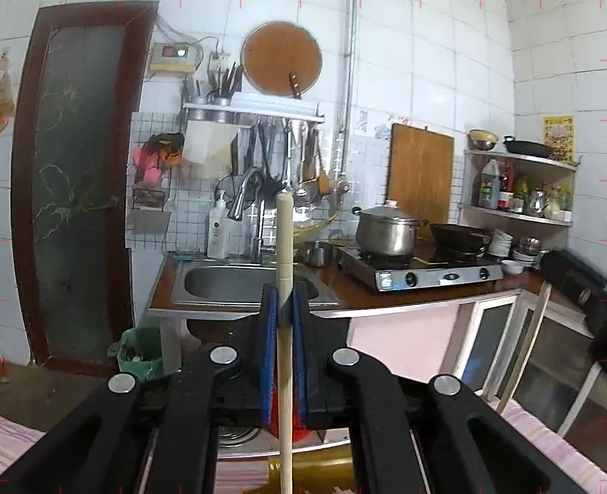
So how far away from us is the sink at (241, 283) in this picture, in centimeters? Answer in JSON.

{"estimate_cm": 112.2}

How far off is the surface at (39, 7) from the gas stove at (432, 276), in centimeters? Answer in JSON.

{"estimate_cm": 217.7}

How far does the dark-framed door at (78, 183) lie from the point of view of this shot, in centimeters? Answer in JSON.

{"estimate_cm": 117.8}

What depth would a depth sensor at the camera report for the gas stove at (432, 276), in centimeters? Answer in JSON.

{"estimate_cm": 116.9}

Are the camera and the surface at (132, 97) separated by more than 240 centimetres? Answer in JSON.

{"estimate": false}

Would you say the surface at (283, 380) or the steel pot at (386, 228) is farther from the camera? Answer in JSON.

{"estimate": "steel pot at (386, 228)"}

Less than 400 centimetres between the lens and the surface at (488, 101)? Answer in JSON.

{"estimate": true}

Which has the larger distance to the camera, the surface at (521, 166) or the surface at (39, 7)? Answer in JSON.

{"estimate": "surface at (521, 166)"}

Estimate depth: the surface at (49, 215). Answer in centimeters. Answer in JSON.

{"estimate_cm": 116.7}

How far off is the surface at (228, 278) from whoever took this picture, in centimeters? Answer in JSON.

{"estimate_cm": 114.3}

